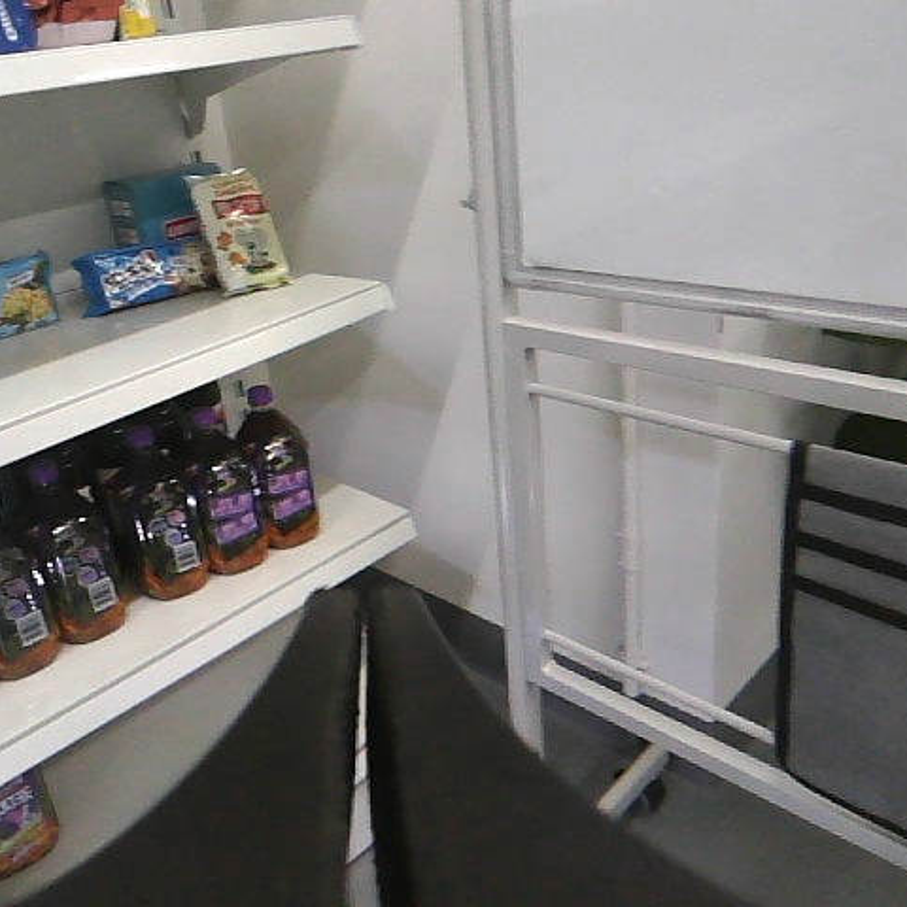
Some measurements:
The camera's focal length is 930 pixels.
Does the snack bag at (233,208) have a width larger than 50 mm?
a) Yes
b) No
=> a
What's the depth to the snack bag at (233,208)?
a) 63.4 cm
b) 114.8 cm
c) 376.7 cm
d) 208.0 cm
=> b
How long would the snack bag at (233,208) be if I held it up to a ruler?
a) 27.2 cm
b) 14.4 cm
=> b
